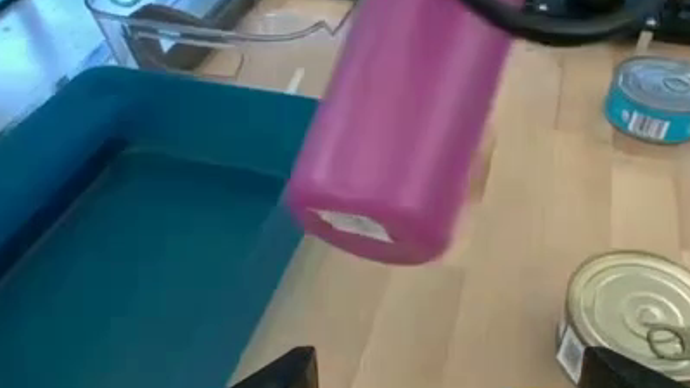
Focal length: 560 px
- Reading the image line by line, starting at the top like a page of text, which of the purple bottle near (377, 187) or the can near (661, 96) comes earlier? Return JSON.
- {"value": "the can"}
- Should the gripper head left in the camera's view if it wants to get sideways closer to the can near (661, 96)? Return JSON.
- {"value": "no"}
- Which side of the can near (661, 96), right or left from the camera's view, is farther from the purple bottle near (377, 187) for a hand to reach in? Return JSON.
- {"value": "right"}
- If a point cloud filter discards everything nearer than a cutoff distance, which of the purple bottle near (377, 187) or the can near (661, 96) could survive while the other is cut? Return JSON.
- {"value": "the can"}
